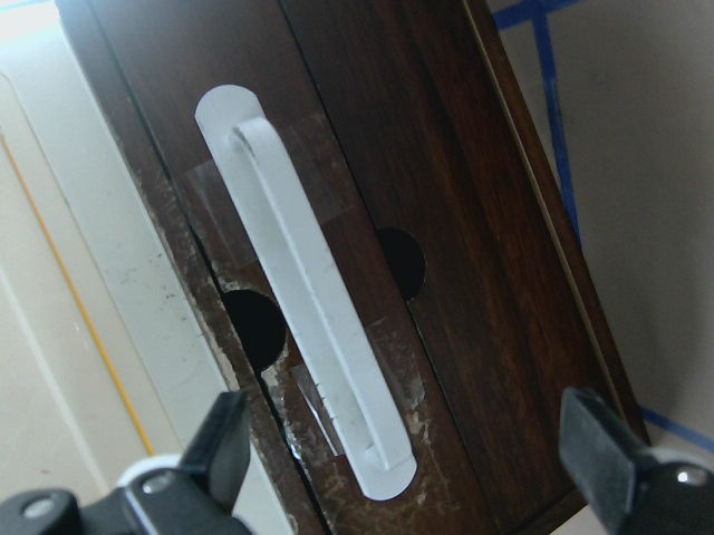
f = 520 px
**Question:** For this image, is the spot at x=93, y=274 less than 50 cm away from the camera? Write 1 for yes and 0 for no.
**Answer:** 1

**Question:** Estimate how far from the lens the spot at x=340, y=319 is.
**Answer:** 21.2 cm

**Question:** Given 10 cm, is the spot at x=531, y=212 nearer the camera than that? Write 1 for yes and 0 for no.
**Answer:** 0

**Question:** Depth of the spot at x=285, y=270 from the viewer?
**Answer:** 22.7 cm

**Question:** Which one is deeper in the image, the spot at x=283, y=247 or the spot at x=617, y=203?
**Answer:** the spot at x=617, y=203

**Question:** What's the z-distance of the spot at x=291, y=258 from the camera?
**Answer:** 22.3 cm

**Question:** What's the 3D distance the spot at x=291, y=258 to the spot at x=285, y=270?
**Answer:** 0.7 cm

